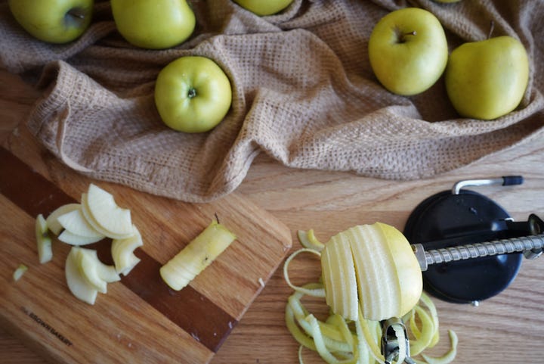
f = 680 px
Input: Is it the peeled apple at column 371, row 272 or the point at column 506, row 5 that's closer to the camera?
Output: peeled apple at column 371, row 272
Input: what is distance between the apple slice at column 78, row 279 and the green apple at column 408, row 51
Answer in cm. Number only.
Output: 35.4
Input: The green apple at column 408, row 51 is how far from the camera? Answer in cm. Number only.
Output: 61.0
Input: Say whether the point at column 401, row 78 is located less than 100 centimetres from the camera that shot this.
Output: Yes.
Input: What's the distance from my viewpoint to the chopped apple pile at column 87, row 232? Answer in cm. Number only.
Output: 60.7
